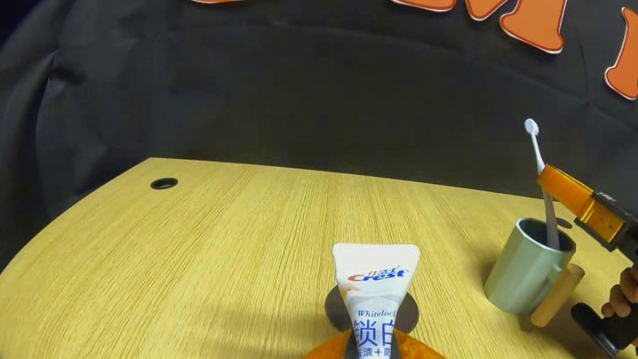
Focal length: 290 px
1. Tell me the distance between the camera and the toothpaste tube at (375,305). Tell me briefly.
Depth: 12.1cm.
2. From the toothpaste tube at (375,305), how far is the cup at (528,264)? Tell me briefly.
Roughly 21.8cm.
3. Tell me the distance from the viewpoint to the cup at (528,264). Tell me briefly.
About 22.3cm from the camera.
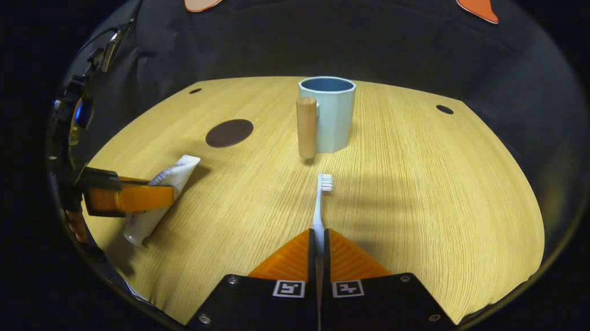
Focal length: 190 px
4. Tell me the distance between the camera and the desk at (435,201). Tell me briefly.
Depth: 16.0cm.
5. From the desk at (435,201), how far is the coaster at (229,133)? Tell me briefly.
Roughly 31.8cm.
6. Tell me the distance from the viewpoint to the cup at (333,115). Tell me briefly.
About 19.4cm from the camera.
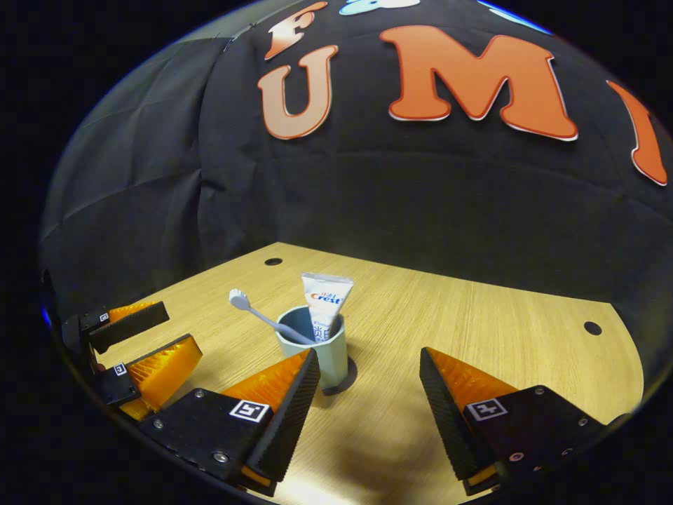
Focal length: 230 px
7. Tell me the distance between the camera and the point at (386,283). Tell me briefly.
Depth: 43.6cm.
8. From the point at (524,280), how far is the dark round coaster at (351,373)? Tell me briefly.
Roughly 38.6cm.
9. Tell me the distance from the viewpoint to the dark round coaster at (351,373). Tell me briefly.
About 22.2cm from the camera.
